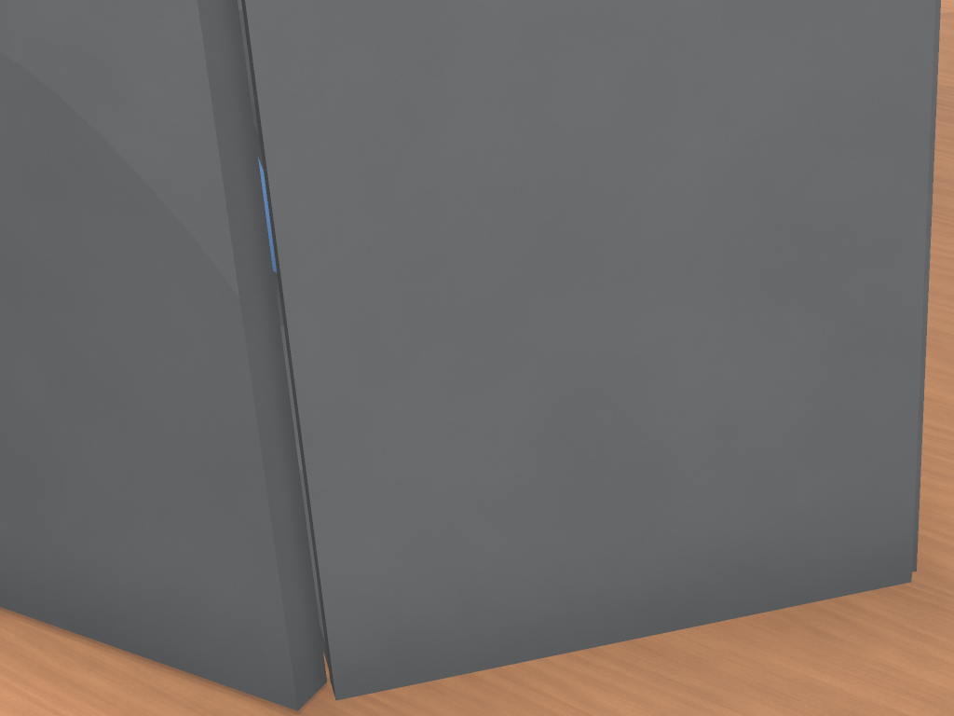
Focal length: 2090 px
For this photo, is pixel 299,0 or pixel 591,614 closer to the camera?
Pixel 299,0
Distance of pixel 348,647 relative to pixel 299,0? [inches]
About 7.2 in
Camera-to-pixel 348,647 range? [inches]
About 22.3 in
